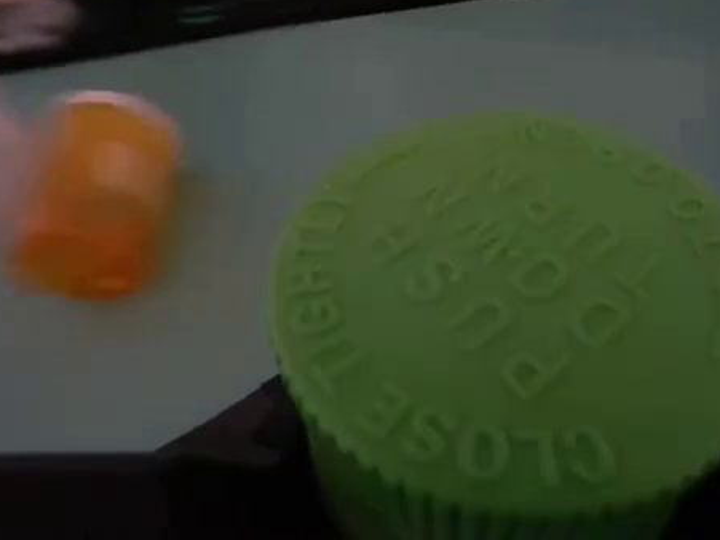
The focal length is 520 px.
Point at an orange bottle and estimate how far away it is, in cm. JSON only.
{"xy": [98, 203], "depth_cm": 17.5}
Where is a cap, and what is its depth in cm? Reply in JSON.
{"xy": [524, 321], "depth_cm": 5.3}
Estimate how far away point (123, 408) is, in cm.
15.4
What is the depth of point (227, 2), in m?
0.28
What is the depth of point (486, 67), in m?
0.23
